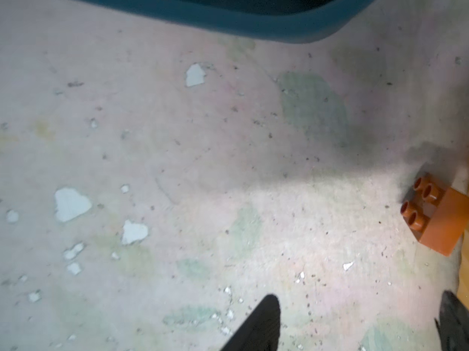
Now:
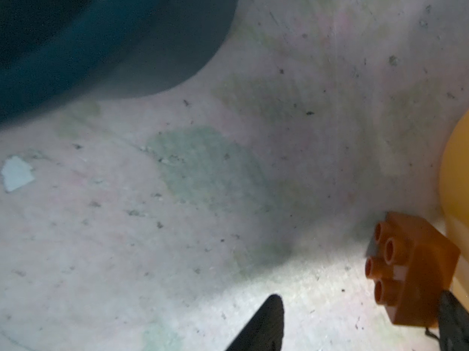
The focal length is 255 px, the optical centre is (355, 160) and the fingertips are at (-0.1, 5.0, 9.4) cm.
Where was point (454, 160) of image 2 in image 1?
out of view
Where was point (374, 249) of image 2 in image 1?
[411, 195]
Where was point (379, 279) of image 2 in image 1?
[414, 212]
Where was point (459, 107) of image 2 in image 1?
out of view
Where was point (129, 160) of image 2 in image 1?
[263, 85]
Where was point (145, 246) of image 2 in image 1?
[257, 147]
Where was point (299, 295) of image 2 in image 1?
[348, 216]
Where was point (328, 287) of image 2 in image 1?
[370, 217]
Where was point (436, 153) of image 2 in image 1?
out of view
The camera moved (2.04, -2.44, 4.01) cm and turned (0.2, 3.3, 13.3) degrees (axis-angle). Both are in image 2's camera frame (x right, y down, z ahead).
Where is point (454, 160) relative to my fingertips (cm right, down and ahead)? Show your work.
Same point in image 1: out of view, so can't triangulate
Depth by eye: about 10.6 cm
Right of the camera = (x - centre x) * depth / focal length = (454 - 355) * 10.6 / 255 = 4.1 cm
Down from the camera = (y - centre y) * depth / focal length = (160 - 160) * 10.6 / 255 = 0.0 cm
From the fingertips = (right, down, depth) - fingertips = (4.1, 0.0, 10.6) - (-0.1, 5.0, 9.4) = (4.2, -5.0, 1.2) cm
Is that point where the fingertips would close? no
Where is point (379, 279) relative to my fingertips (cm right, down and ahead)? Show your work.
Same point in image 1: (414, 212)
Lens distortion: small
With the camera's turn undone = (414, 212) rotated by (-0.2, -3.3, -13.3) degrees = (409, 199)
Shift in y = 199 - 279 = -80 px
Pixels from centre = 199 - 160 = 39 px
Depth = (focal length * move down - pixels from centre * move ahead) / shift = (255 * (-2.44) - 39 * 4.01) / (-80) = (-622.2 - 156.39) / (-80) = -778.59 / (-80) = 9.7 cm
Right of the camera: about 0.9 cm
Down from the camera: about 4.2 cm
From the fingertips = (right, down, depth) - fingertips = (0.9, 4.2, 9.7) - (-0.1, 5.0, 9.4) = (1.0, -0.8, 0.3) cm
Is that point where the fingertips would close? maybe
